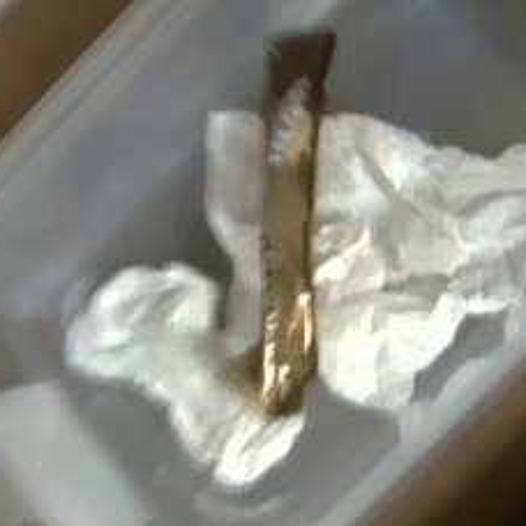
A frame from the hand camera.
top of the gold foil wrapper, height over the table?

Approx. 67 mm.

